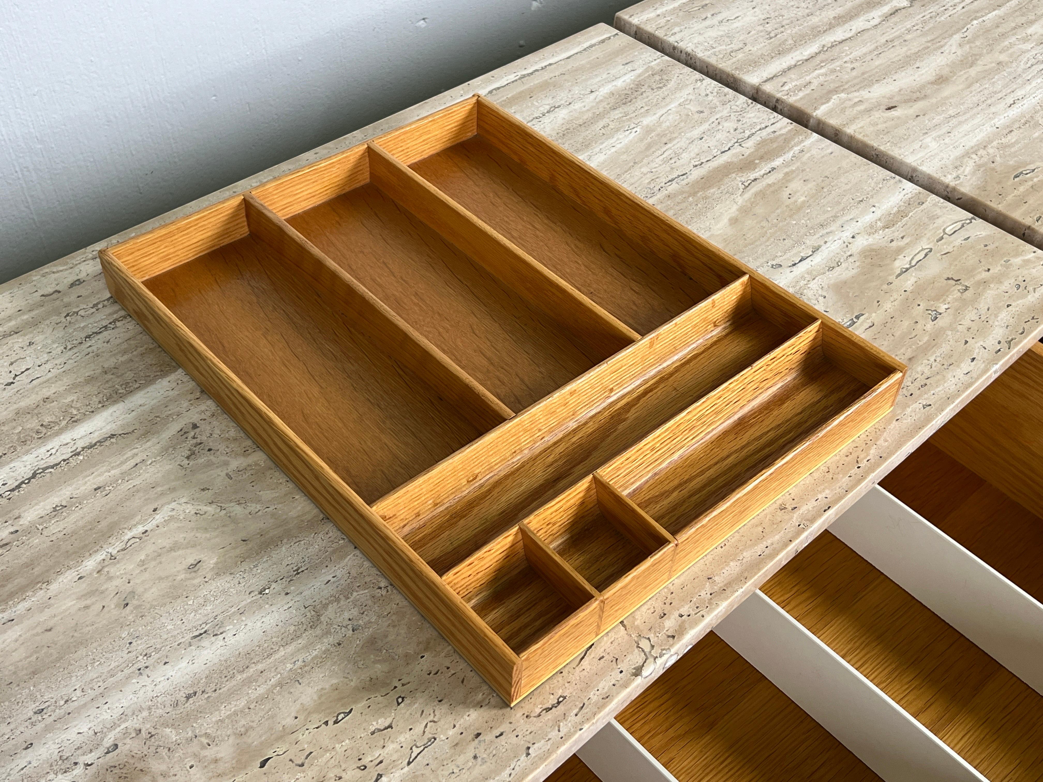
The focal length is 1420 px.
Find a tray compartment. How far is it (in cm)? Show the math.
Position in the image: (578, 429)
Edge pixels: (406, 541), (759, 313)
Apparent size = sqrt((759 - 406)^2 + (541 - 313)^2) = 420 px
Physical size ≈ 28.6 cm
Depth = focal length * physical size / apparent size = 1420 * 28.6 / 420 = 96.7 cm
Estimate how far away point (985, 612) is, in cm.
118.7
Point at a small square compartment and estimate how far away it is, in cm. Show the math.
Position in the image: (524, 593)
Edge pixels: (460, 564), (597, 627)
Apparent size = sqrt((597 - 460)^2 + (627 - 564)^2) = 151 px
Physical size ≈ 9.3 cm
Depth = focal length * physical size / apparent size = 1420 * 9.3 / 151 = 87.5 cm
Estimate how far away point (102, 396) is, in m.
0.988
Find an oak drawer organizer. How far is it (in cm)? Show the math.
Position in the image: (502, 371)
Edge pixels: (120, 246), (808, 471)
Apparent size = sqrt((808 - 120)^2 + (471 - 246)^2) = 724 px
Physical size ≈ 51.3 cm
Depth = focal length * physical size / apparent size = 1420 * 51.3 / 724 = 100.6 cm
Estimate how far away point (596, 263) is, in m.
1.104
